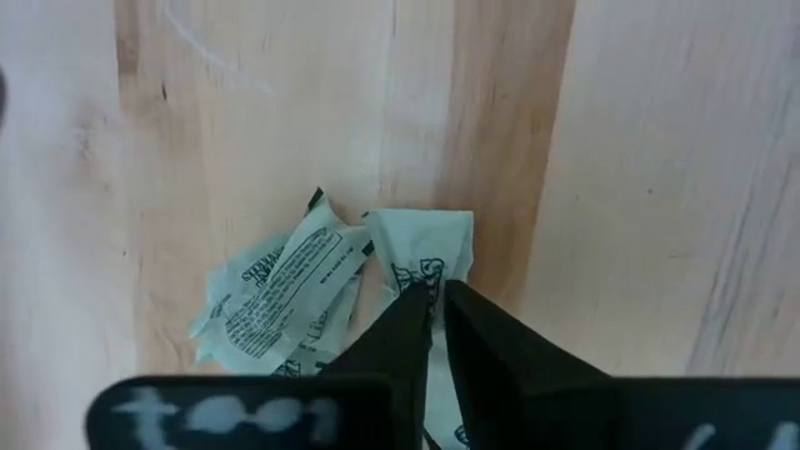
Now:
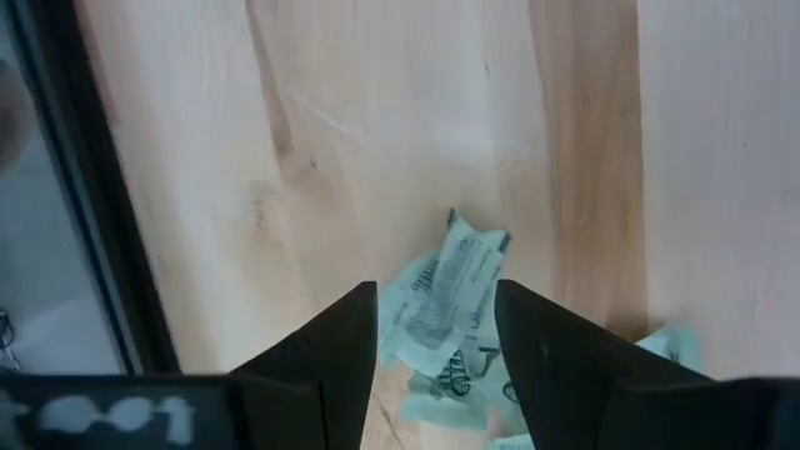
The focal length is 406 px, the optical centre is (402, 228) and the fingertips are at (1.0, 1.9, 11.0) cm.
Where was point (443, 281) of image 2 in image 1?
[283, 275]
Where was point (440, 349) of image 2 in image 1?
[262, 357]
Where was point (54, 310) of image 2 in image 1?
out of view
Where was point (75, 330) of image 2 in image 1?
out of view
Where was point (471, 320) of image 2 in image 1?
[312, 328]
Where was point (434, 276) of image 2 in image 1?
[273, 268]
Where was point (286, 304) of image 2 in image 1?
[102, 261]
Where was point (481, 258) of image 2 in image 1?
[339, 256]
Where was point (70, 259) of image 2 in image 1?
out of view
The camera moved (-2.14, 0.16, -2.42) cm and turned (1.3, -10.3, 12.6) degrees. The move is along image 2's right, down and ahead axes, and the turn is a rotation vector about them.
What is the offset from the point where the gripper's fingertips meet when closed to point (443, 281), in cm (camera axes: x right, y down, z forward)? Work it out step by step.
In image 1: (283, 275)
Lens distortion: small
Without the rotation = (283, 275) rotated by (-1.3, 10.3, -12.6) degrees = (372, 299)
Disparity in x = 372 - 443 = -71 px
Pixels from centre = 372 - 402 = -30 px
Depth = (focal length * move right - pixels from centre * move ahead) / disparity = (406 * (-2.14) - (-30) * (-2.42)) / (-71) = (-868.84 - 72.6) / (-71) = -941.44 / (-71) = 13.3 cm
Right of the camera = (x - centre x) * depth / focal length = (443 - 402) * 13.3 / 406 = 1.3 cm
Down from the camera = (y - centre y) * depth / focal length = (281 - 228) * 13.3 / 406 = 1.7 cm
Offset = (right, down, depth) - fingertips = (1.3, 1.7, 13.3) - (1.0, 1.9, 11.0) = (0.3, -0.2, 2.3) cm
Between the fingers? no
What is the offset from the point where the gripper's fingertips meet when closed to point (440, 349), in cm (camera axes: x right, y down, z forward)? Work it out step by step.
In image 1: (262, 357)
Lens distortion: small
Without the rotation = (262, 357) rotated by (-1.3, 10.3, -12.6) degrees = (369, 381)
Disparity in x = 369 - 440 = -71 px
Pixels from centre = 369 - 402 = -33 px
Depth = (focal length * move right - pixels from centre * move ahead) / disparity = (406 * (-2.14) - (-33) * (-2.42)) / (-71) = (-868.84 - 79.86) / (-71) = -948.7 / (-71) = 13.4 cm
Right of the camera = (x - centre x) * depth / focal length = (440 - 402) * 13.4 / 406 = 1.3 cm
Down from the camera = (y - centre y) * depth / focal length = (349 - 228) * 13.4 / 406 = 4.0 cm
Offset = (right, down, depth) - fingertips = (1.3, 4.0, 13.4) - (1.0, 1.9, 11.0) = (0.3, 2.1, 2.4) cm
Between the fingers? no
